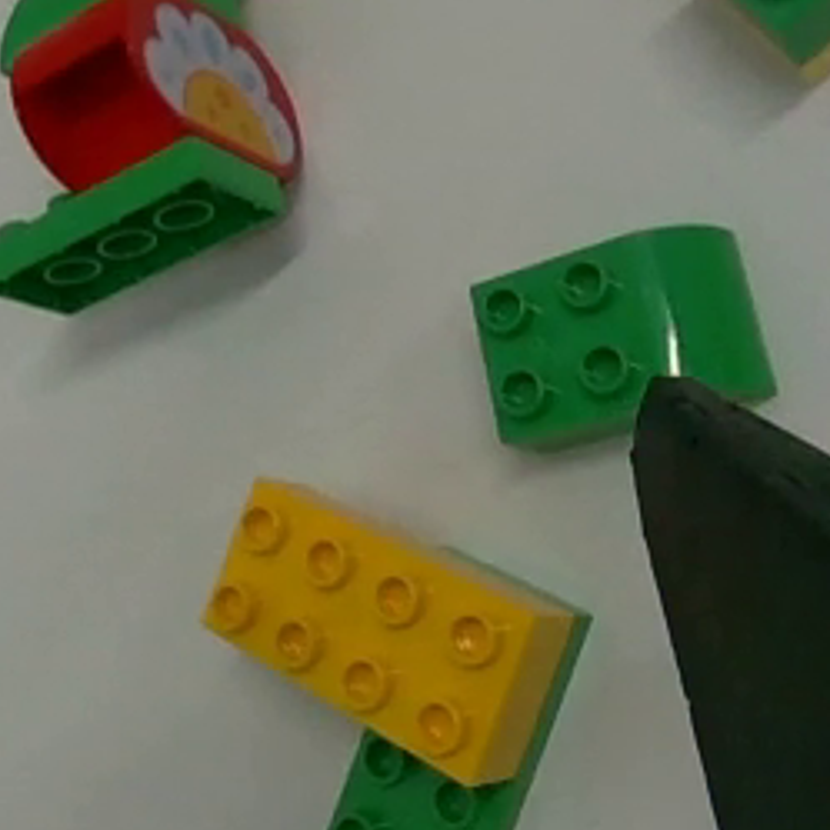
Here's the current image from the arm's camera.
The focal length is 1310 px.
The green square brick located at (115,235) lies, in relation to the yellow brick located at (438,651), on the left side of it in the image.
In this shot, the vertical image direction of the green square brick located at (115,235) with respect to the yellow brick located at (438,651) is up.
